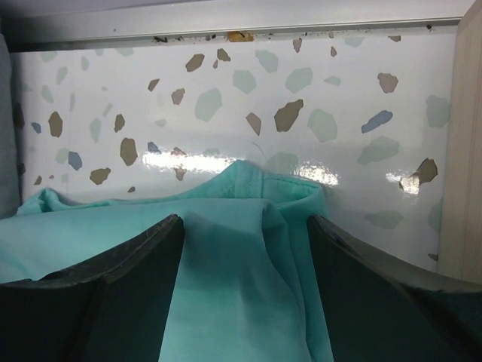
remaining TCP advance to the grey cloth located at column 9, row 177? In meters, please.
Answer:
0.066 meters or so.
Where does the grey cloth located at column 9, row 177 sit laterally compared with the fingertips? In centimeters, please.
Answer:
Roughly 18.0 centimeters to the left for the grey cloth located at column 9, row 177.
